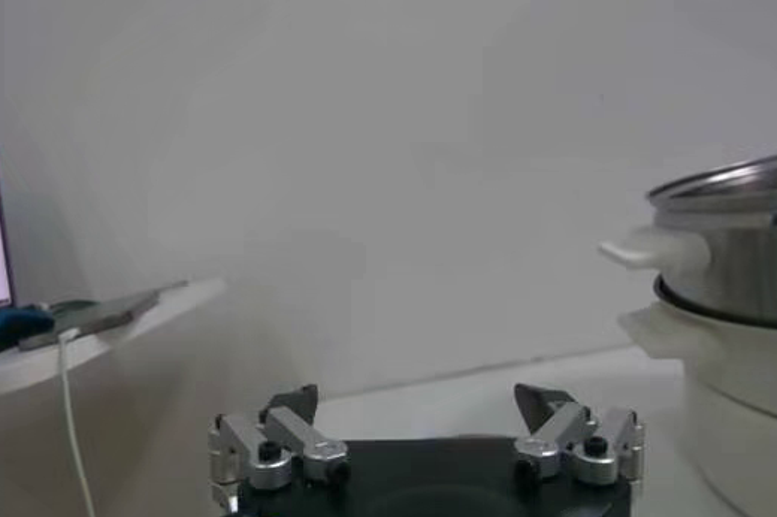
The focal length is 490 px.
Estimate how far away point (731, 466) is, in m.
0.316
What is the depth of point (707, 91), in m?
0.599
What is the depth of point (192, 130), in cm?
70.4
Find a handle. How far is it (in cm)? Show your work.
Pixel: (661, 250)
Edges: (604, 243), (710, 254)
Size in pixels = sqrt((710 - 604)**2 + (254 - 243)**2) = 107 px
Physical size ~ 7.0 cm
Distance from the camera = focal length * physical size / size in pixels = 490 * 7.0 / 107 = 32.1 cm
